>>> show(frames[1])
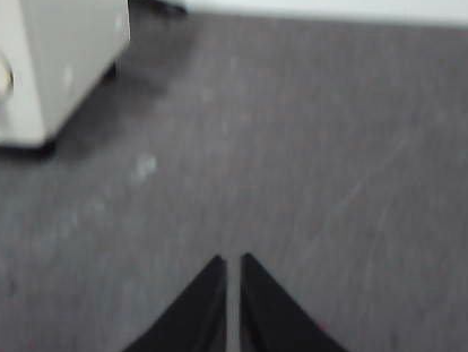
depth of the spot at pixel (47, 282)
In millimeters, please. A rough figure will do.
278
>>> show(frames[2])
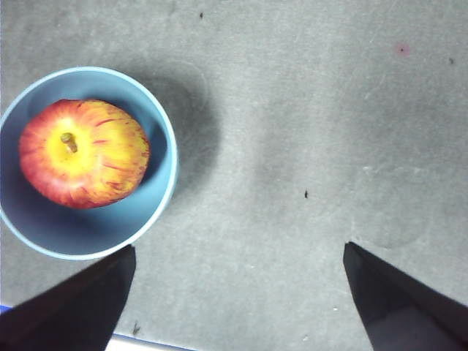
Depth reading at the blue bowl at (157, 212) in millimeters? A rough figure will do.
195
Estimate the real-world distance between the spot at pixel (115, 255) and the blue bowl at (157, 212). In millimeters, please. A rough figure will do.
85
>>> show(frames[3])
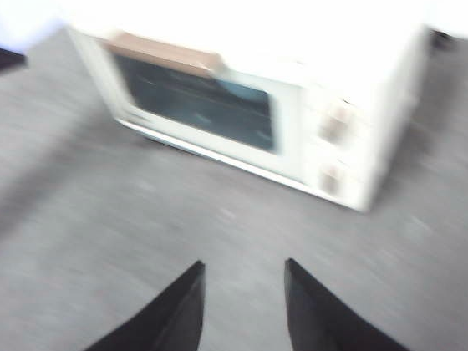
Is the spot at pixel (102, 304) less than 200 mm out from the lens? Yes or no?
No
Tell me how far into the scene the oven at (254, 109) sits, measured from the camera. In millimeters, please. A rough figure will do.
385
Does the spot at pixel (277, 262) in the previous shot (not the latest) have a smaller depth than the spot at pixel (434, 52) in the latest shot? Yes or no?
Yes
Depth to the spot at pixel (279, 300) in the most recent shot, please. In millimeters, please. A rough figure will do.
386
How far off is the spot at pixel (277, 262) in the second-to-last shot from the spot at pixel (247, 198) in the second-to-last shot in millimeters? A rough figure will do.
53
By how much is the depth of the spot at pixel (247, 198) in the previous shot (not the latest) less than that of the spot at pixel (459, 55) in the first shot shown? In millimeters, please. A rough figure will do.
336
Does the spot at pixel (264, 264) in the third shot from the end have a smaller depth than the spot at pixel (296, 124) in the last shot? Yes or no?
Yes
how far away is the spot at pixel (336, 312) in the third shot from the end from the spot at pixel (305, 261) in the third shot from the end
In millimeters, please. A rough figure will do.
37
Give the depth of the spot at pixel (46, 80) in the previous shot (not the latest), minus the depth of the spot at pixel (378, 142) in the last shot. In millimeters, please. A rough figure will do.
-175
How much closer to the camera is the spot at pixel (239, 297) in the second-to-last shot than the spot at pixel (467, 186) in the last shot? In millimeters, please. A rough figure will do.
197
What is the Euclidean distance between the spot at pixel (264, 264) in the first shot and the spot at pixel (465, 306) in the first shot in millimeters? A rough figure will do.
109
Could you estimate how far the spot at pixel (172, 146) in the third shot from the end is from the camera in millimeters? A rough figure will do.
395
